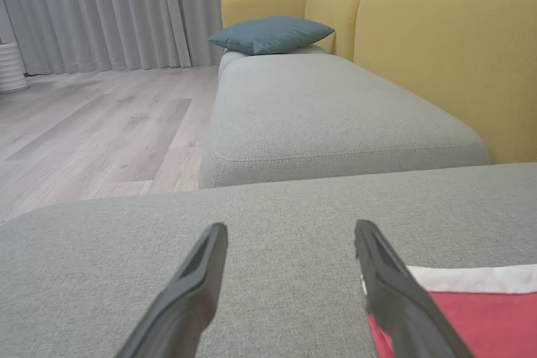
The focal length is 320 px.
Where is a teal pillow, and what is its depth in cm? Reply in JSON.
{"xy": [279, 34], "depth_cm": 151.9}
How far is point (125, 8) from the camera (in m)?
3.079
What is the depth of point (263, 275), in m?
0.254
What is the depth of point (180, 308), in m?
0.073
